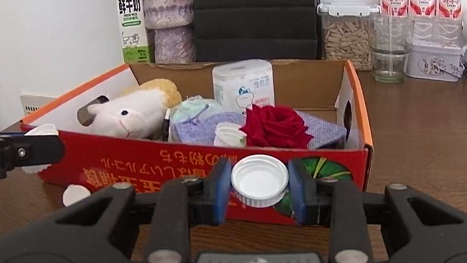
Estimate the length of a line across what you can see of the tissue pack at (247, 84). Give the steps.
Physical size ≈ 6.6 cm
Edge pixels: (213, 90), (273, 81)
Apparent size = √((273 − 213)² + (90 − 81)²) = 61 px
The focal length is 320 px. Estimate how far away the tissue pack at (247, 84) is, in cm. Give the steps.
Depth = focal length × physical size / apparent size = 320 × 6.6 / 61 = 34.6 cm
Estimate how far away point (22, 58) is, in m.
1.024
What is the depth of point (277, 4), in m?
0.587
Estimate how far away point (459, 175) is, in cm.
25.5
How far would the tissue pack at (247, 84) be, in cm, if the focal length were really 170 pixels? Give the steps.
Depth = focal length × physical size / apparent size = 170 × 6.6 / 61 = 18.4 cm
